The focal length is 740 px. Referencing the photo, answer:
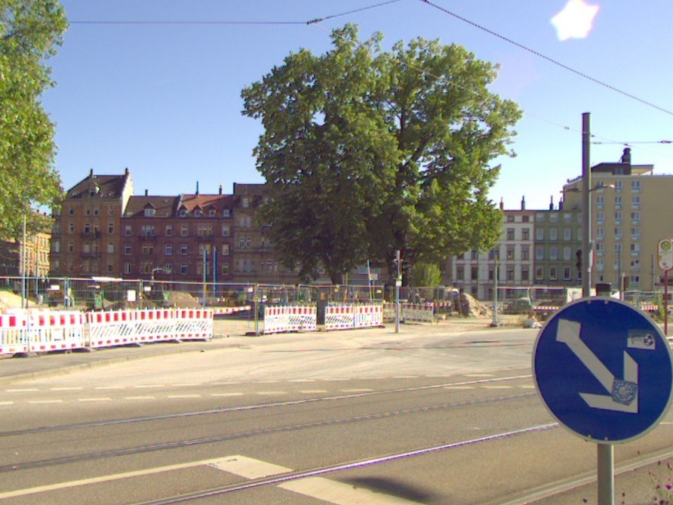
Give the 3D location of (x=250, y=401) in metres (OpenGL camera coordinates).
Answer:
(-1.12, -1.87, -9.58)

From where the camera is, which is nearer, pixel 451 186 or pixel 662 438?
pixel 662 438

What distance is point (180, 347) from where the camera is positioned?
2022 centimetres

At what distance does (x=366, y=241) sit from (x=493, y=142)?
1317 centimetres

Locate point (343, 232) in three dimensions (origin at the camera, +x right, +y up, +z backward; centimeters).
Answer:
(36, 134, -5444)

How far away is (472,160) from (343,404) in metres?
48.2

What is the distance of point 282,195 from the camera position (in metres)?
58.6

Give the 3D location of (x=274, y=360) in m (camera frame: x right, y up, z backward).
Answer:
(-1.35, -2.23, -15.92)

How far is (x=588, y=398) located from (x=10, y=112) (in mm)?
30483

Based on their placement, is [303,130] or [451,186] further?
[451,186]

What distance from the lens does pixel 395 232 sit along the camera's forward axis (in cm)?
6053

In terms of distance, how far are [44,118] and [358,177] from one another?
2271cm

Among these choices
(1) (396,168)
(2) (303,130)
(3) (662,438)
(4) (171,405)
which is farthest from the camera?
(1) (396,168)

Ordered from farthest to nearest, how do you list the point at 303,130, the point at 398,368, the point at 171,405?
the point at 303,130
the point at 398,368
the point at 171,405

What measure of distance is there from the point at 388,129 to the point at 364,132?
7.44 ft

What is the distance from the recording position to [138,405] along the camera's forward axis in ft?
29.6

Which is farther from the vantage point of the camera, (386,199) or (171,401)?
(386,199)

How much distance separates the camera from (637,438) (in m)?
8.16

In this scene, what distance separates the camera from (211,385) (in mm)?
11504

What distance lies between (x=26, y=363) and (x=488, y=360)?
9.66m

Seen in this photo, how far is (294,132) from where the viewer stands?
182 feet

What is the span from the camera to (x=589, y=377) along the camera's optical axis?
3.33 meters

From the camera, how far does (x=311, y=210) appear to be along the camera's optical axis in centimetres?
5803
